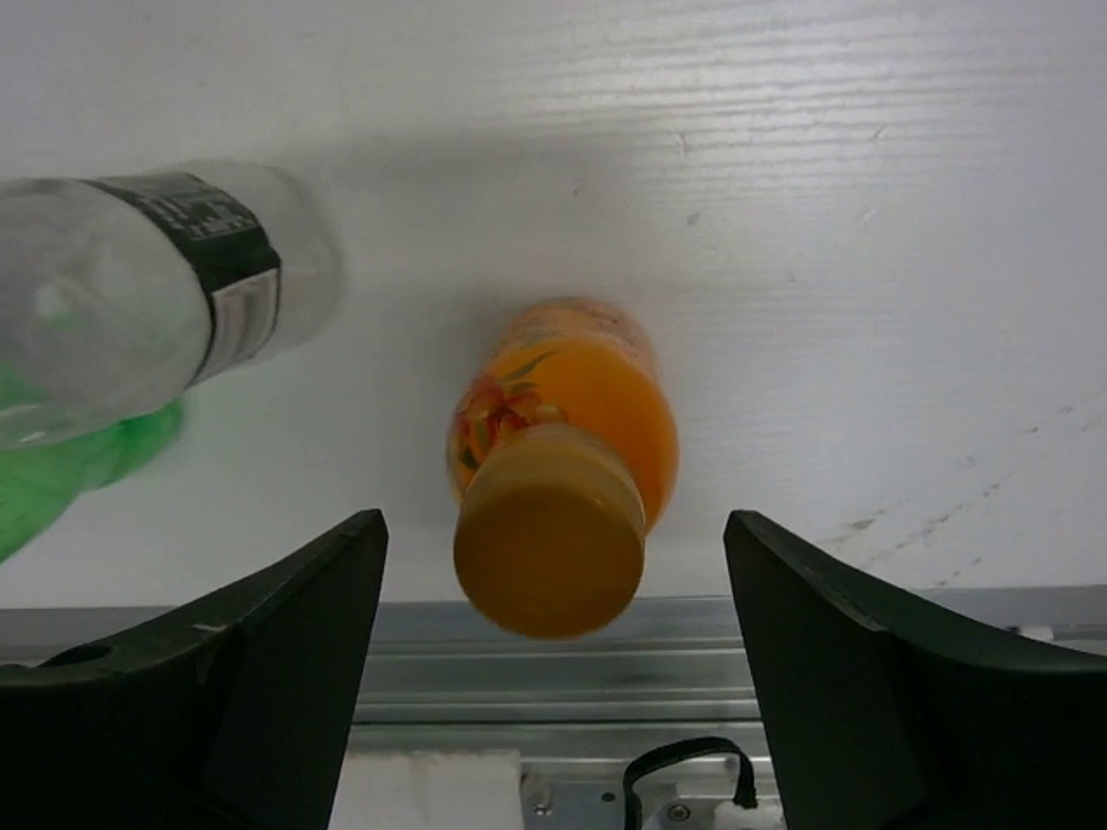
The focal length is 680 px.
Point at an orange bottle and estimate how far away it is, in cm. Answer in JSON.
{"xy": [563, 431], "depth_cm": 14.8}
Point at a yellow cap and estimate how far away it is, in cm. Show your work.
Location: (550, 523)
Edges: (457, 531), (644, 531)
Span in the image = 644 - 457 = 187 px
True span: about 3.6 cm
Depth = focal length * true span / span in the image = 680 * 3.6 / 187 = 13.1 cm
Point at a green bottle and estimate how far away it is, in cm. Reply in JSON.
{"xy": [44, 479], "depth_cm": 19.0}
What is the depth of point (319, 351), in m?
0.244
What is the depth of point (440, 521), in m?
0.266
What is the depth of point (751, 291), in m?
0.226
